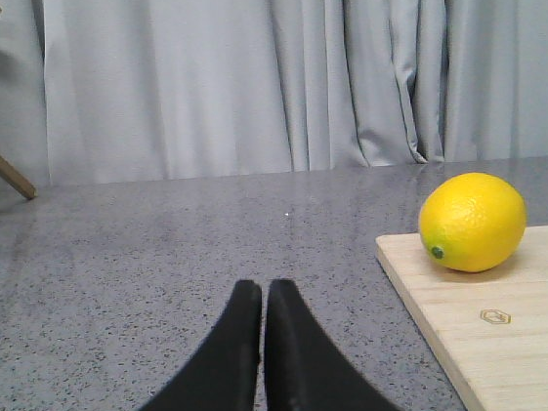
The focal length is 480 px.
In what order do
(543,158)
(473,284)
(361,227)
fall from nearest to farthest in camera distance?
(473,284)
(361,227)
(543,158)

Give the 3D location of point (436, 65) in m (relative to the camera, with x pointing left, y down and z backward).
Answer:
(-0.233, -0.201, -0.691)

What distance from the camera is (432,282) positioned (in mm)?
345

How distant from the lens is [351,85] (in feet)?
2.37

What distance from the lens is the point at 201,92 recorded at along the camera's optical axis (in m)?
0.72

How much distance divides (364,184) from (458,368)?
0.42 metres

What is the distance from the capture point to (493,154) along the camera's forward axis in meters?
0.77

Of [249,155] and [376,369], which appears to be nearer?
[376,369]

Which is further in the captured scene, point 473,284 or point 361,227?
point 361,227

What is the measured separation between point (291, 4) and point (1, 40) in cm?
41.8

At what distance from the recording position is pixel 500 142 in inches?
29.98

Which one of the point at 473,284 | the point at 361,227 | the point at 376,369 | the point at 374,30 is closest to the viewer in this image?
the point at 376,369

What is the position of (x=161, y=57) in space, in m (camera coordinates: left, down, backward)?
(0.168, -0.222, -0.708)

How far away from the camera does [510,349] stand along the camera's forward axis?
0.27 meters

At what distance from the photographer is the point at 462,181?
1.159ft

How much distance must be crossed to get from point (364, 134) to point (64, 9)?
0.47m

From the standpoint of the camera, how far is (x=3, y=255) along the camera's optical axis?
49.3cm

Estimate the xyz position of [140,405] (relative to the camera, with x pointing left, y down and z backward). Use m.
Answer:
(0.073, 0.109, -0.271)

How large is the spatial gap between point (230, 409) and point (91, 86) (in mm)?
717

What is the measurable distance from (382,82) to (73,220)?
18.12 inches

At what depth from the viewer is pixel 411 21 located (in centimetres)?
66.6

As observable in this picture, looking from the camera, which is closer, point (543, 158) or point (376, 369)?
point (376, 369)

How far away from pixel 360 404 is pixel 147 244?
17.78 inches
